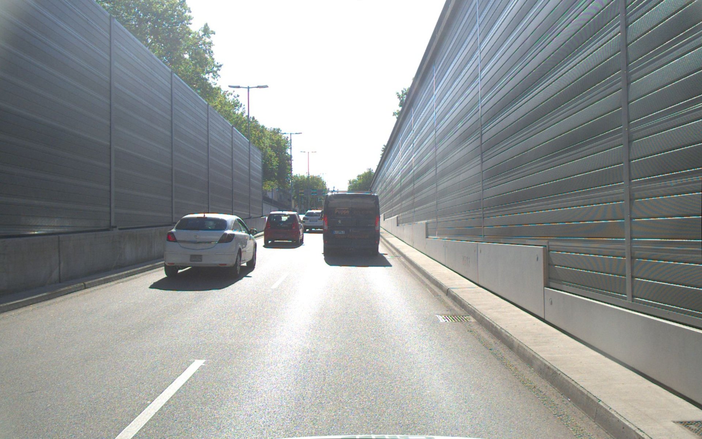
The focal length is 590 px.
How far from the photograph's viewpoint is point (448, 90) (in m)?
15.4

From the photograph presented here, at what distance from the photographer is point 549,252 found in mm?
7761

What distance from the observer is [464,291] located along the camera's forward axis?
1069 cm

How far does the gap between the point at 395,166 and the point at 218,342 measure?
27.3m

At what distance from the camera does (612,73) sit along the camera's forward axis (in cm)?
586

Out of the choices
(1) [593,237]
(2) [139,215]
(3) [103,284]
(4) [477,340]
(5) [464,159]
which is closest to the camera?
(1) [593,237]

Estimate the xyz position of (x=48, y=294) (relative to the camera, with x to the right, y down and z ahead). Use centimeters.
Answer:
(-517, 125, 991)

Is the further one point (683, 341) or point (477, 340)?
point (477, 340)

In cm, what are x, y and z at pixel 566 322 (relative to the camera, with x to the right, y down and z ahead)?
(250, 121, 705)

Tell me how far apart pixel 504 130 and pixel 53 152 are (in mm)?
8550

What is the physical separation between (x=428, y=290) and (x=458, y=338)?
4.52 m

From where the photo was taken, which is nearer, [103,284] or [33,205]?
[33,205]

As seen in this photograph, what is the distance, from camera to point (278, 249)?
916 inches

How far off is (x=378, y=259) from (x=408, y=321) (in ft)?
35.0

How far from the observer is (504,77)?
32.1 ft

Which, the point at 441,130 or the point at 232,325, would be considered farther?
the point at 441,130

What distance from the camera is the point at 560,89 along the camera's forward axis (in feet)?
23.9

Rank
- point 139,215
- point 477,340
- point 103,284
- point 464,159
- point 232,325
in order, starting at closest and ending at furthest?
point 477,340
point 232,325
point 103,284
point 464,159
point 139,215

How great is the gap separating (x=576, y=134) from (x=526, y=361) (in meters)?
2.52

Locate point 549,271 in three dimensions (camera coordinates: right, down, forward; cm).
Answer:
(252, 69, 774)

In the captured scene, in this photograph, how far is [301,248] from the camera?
24574 mm

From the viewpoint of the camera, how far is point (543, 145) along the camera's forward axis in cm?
790

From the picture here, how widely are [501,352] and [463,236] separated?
6.90m
